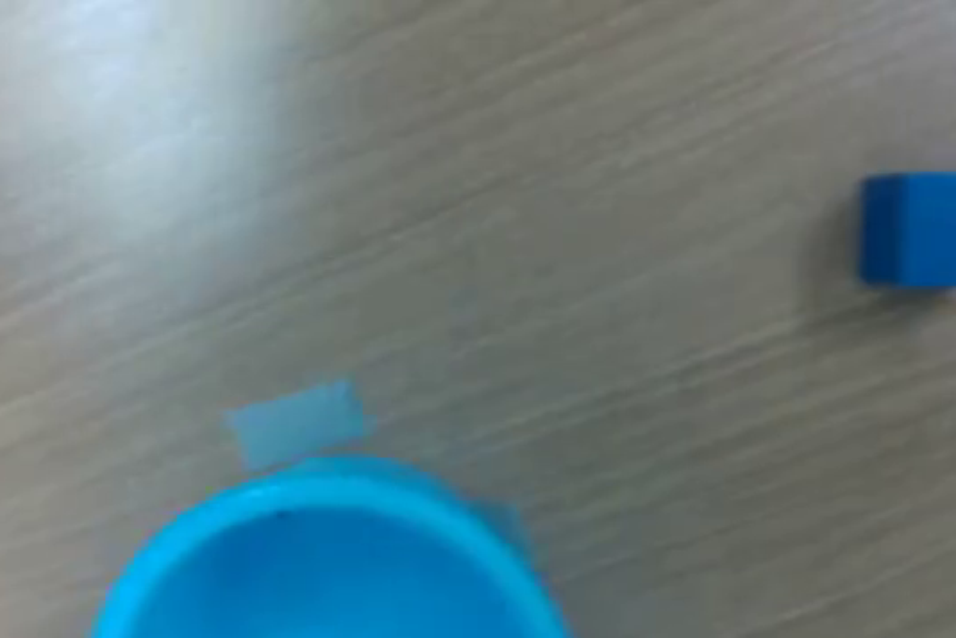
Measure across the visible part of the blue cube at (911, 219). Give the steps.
True size ≈ 2.5 cm
Edges: (911, 174), (911, 288)
Apparent size = 288 - 174 = 114 px
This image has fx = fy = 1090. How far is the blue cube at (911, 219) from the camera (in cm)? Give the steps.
Depth = focal length * true size / apparent size = 1090 * 2.5 / 114 = 23.9 cm
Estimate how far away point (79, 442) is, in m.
0.287
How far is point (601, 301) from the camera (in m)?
0.275
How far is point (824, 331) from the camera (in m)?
0.274
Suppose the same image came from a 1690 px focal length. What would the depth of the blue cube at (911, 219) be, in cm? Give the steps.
Depth = focal length * true size / apparent size = 1690 * 2.5 / 114 = 37.1 cm
